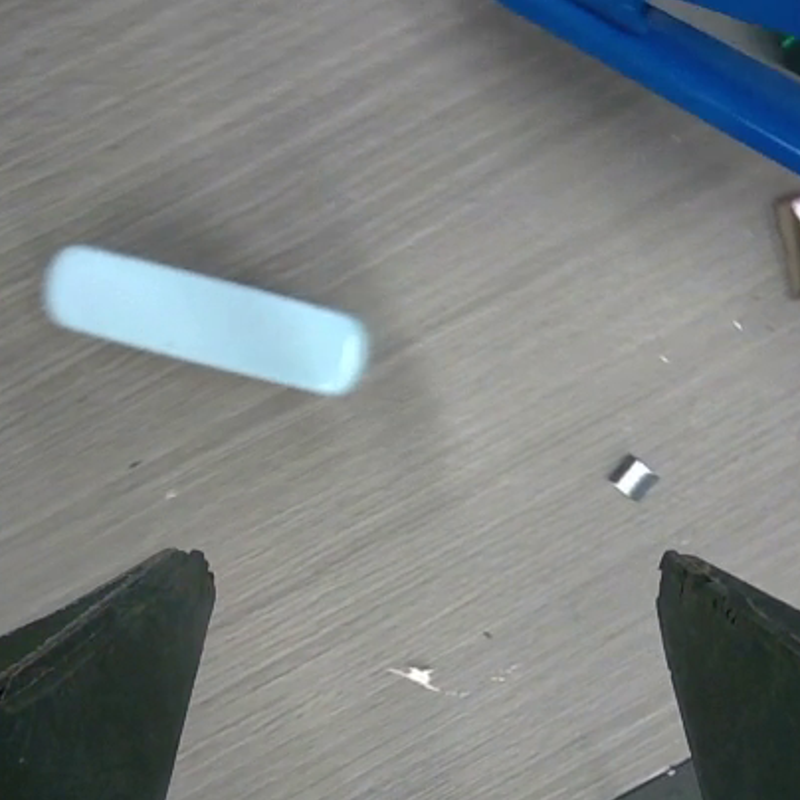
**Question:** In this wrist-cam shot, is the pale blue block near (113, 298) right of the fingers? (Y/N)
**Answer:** N

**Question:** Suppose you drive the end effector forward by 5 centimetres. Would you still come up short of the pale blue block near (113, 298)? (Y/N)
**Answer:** Y

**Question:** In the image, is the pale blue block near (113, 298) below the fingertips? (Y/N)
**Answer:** N

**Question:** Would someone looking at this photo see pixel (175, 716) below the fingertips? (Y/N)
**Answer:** Y

